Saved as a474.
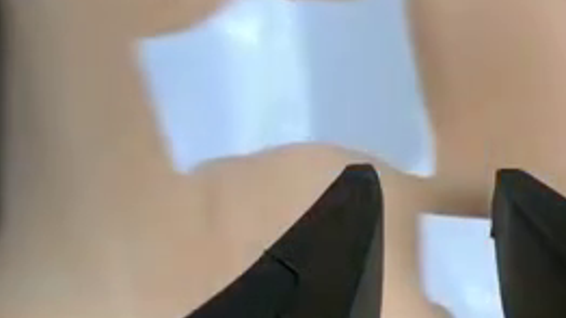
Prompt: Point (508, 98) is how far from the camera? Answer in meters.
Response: 0.231

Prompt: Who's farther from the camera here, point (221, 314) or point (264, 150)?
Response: point (264, 150)

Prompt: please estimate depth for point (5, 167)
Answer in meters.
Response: 0.282

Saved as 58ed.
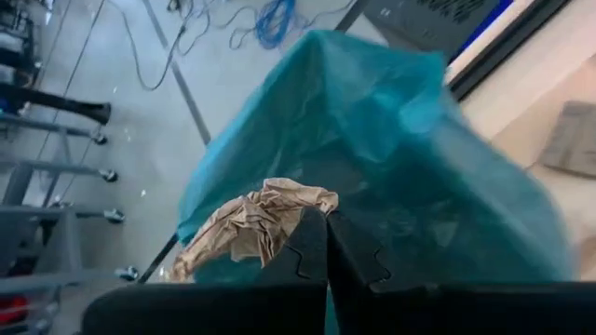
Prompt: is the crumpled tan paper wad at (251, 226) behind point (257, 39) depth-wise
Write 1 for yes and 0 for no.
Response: 0

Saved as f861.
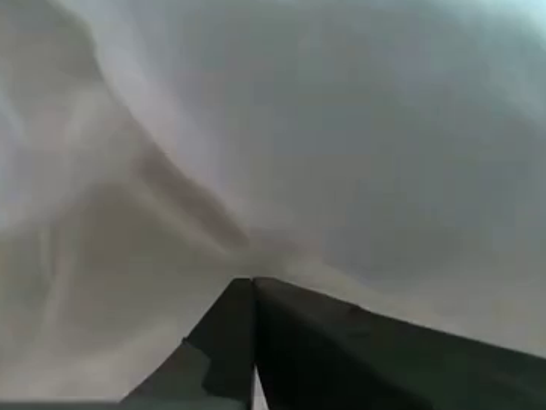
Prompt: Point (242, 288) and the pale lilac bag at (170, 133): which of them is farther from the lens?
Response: pale lilac bag at (170, 133)

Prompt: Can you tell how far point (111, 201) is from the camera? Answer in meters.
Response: 0.148

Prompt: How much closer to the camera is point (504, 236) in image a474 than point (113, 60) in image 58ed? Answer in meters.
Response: 3.099

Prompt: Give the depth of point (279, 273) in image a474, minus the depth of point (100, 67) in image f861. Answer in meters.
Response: -0.074

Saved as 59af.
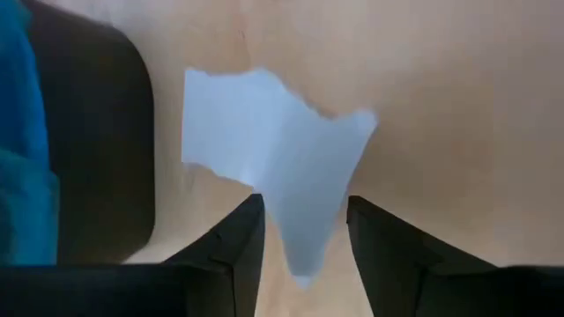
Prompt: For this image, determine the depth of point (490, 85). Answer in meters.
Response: 0.094

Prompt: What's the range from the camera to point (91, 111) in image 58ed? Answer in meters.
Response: 3.049

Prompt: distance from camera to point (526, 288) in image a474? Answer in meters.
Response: 0.087

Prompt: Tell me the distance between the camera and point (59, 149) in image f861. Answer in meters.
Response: 0.145

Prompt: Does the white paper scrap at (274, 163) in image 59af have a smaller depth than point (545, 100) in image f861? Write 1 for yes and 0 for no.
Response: 1

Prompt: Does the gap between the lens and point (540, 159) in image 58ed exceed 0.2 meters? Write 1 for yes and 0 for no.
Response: 1

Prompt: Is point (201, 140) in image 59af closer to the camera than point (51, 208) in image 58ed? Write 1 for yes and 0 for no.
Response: 1

